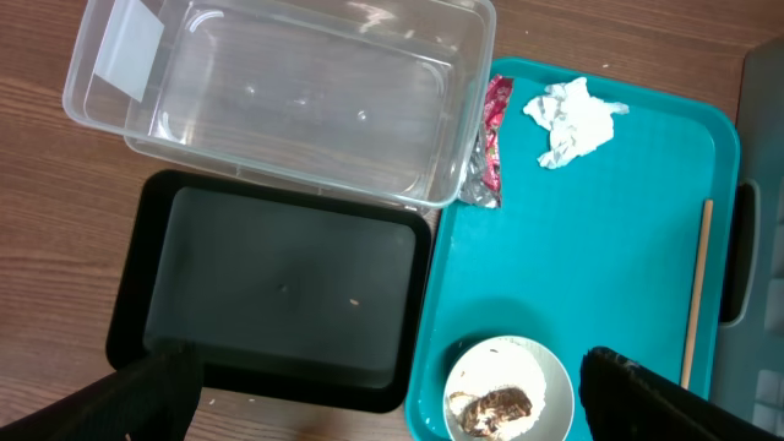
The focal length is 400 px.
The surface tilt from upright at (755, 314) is 6°.
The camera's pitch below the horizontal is 83°.
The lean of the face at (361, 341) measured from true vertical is 89°.
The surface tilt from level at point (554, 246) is 1°.
